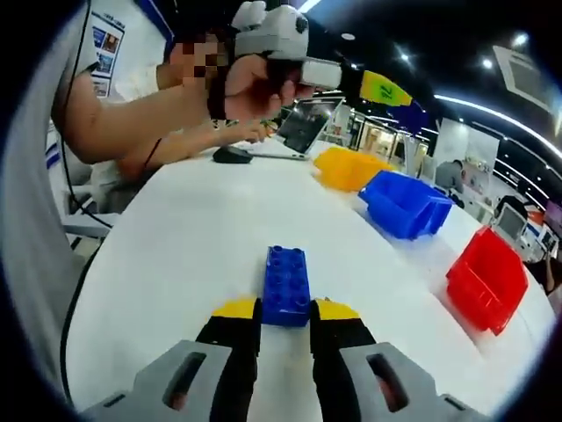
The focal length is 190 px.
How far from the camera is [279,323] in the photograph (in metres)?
0.11

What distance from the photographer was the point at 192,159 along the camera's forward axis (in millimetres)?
416

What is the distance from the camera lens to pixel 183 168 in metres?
0.35

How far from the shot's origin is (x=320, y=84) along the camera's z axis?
131mm

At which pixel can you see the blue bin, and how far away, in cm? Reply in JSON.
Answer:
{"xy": [406, 204], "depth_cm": 33.8}

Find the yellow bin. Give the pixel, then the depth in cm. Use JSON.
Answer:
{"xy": [353, 167], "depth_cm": 36.7}

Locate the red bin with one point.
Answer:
(486, 279)

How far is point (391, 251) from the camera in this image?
0.21 m

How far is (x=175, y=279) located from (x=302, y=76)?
200 mm

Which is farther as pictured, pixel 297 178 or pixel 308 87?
pixel 297 178

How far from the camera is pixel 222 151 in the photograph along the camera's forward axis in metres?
0.41

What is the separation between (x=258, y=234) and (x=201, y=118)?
0.15 meters

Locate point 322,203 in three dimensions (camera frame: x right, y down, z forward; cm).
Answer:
(6.3, -1.5, 30.9)

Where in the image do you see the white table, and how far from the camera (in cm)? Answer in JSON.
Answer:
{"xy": [176, 255], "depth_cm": 14.6}

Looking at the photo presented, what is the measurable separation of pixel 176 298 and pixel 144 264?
5.1 cm

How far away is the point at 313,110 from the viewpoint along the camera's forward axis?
2.123 ft

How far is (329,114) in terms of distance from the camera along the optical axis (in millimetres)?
544

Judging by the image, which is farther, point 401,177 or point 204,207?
point 401,177

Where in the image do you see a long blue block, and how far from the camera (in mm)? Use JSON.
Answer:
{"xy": [285, 283], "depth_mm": 118}

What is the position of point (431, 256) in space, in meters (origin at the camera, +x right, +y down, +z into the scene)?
(0.227, 0.068, 0.216)

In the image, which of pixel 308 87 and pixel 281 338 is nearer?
pixel 281 338

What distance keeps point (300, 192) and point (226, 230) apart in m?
0.18
